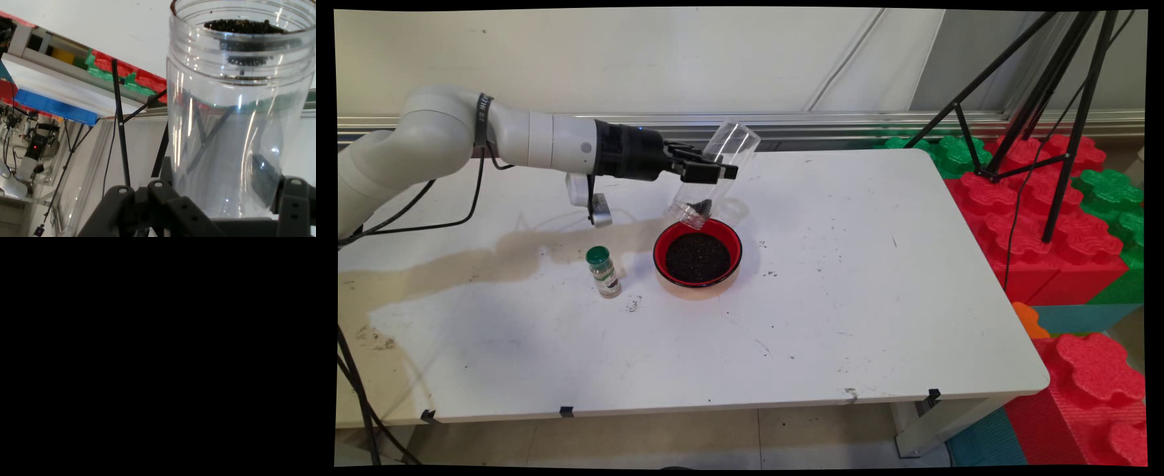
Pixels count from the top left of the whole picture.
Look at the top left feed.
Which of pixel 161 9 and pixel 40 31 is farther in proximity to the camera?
pixel 40 31

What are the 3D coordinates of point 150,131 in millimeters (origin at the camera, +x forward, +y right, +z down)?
(1911, -49, 80)

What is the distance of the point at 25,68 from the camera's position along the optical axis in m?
1.14

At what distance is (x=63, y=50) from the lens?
9.005 ft

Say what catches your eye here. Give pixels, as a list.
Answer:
- jar (237, 114)

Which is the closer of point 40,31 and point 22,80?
point 22,80

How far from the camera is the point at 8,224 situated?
4.92 m

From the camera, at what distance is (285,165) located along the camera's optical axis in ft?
2.65

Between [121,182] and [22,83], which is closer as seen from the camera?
[22,83]

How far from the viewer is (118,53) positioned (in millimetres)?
655

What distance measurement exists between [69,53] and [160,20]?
2538 mm

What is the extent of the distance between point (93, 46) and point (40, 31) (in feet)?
6.85

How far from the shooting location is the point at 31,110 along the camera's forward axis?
2791 mm

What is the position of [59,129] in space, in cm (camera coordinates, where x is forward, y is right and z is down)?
(554.7, -181.2, 19.4)

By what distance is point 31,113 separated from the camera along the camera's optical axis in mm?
2848

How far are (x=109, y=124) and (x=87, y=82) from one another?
173.1 centimetres

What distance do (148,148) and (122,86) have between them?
0.67 metres

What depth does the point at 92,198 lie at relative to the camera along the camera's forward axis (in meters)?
2.69
